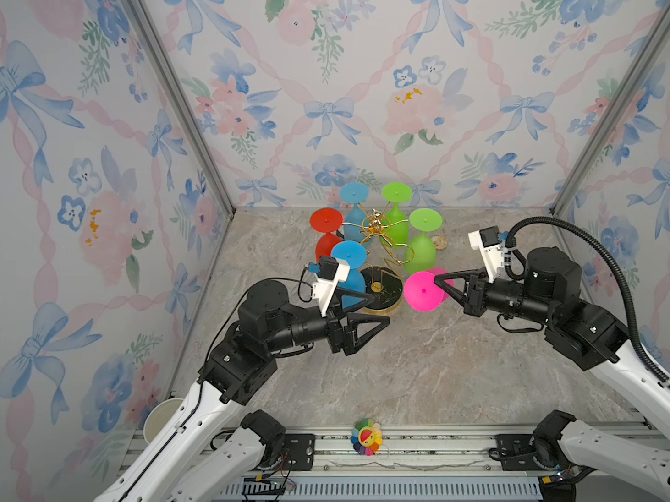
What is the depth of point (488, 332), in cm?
94.5
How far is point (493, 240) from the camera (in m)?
0.570
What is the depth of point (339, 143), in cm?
106.3
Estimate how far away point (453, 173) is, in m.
1.163
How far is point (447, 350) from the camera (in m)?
0.909
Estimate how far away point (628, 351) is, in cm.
45.8
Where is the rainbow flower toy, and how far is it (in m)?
(366, 437), 0.767 m
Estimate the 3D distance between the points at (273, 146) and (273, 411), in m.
0.756
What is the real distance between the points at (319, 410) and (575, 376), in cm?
64.7
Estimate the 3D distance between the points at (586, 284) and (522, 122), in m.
0.552
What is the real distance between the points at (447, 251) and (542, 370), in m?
0.432
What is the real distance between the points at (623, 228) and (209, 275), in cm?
125.2
